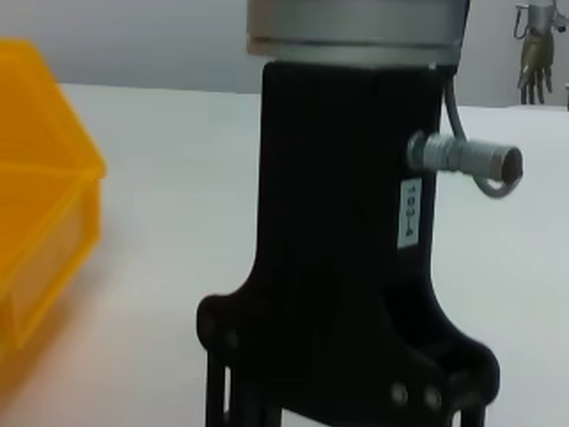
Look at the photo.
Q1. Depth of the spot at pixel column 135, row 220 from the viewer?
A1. It's 24.1 inches away.

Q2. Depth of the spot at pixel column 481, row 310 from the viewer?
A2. It's 20.6 inches away.

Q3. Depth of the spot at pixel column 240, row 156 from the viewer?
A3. It's 28.0 inches away.

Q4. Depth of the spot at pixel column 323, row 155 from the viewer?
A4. It's 9.7 inches away.

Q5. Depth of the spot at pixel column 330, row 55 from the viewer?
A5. It's 9.3 inches away.

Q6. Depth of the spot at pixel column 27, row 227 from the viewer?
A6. It's 20.6 inches away.

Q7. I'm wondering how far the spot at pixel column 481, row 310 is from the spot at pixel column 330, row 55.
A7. It comes to 12.2 inches.

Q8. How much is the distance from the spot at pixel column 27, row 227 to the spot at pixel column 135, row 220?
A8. It comes to 3.8 inches.

